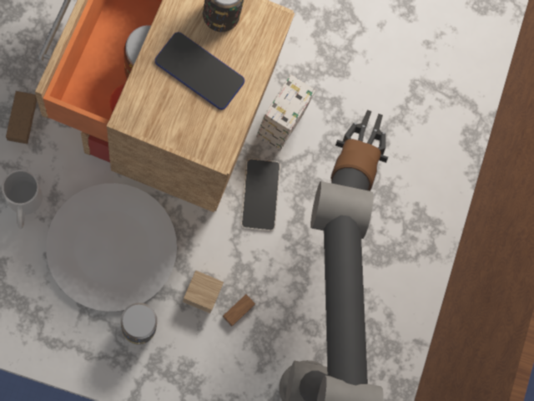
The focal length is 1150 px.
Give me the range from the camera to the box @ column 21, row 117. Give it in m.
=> 2.21 metres.
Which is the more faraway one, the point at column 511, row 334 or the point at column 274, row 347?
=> The point at column 274, row 347.
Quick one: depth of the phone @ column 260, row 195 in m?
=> 2.25 metres.
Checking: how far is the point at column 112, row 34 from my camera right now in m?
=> 2.12 metres.
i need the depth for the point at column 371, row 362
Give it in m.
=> 2.22 metres.
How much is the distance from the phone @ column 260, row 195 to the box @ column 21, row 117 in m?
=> 0.49 metres.
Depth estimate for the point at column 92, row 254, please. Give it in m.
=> 2.20 metres.
